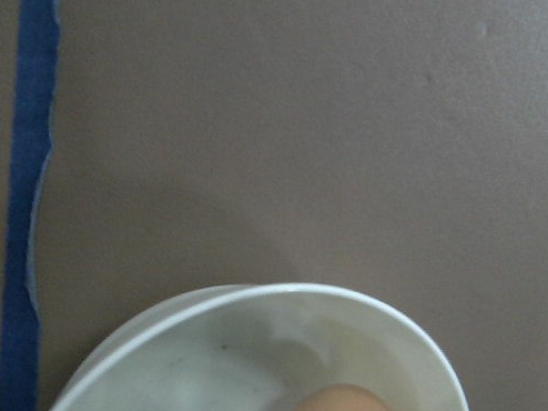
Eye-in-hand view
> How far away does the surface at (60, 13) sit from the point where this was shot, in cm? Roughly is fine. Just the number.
14
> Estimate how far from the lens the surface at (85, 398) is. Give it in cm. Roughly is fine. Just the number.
14
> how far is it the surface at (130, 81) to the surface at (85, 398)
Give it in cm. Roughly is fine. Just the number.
9
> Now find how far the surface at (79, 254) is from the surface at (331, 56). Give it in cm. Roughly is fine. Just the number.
10
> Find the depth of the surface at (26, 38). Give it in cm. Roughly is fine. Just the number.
14
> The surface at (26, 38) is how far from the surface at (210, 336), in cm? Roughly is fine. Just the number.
10
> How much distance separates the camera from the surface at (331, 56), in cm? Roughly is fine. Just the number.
16
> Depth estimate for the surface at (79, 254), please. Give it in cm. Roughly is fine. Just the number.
14
